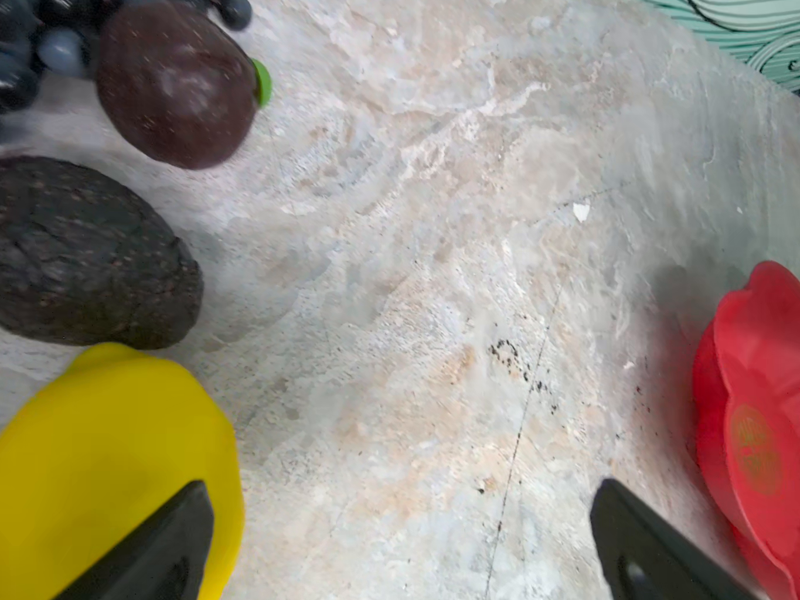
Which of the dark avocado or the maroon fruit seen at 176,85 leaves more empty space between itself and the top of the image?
the dark avocado
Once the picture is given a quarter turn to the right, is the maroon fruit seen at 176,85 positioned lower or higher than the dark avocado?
lower
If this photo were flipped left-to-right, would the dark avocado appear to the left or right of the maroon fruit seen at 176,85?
right
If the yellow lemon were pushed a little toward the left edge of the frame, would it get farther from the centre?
yes
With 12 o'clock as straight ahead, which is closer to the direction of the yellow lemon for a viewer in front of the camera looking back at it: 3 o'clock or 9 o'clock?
3 o'clock
